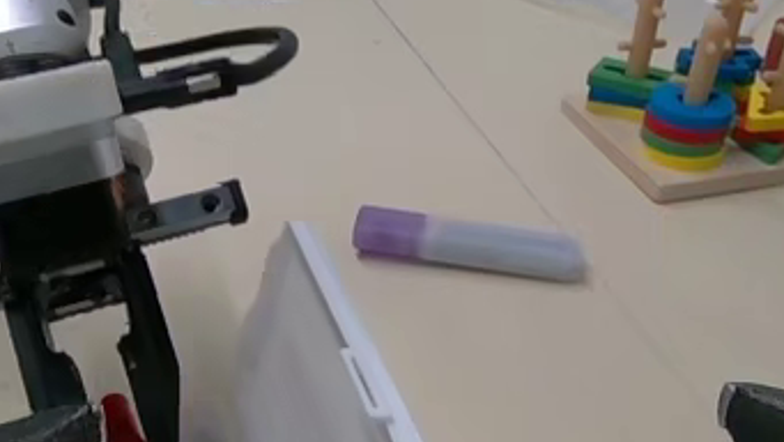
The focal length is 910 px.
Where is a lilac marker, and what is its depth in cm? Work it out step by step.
Pixel: (394, 233)
Endpoints: (355, 228), (583, 259)
Apparent size = √((583 − 355)² + (259 − 228)²) = 230 px
True size ≈ 11.2 cm
Distance = focal length × true size / apparent size = 910 × 11.2 / 230 = 44.3 cm
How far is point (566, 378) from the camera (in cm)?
39.0
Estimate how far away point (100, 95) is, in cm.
22.0
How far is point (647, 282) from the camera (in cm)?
44.9
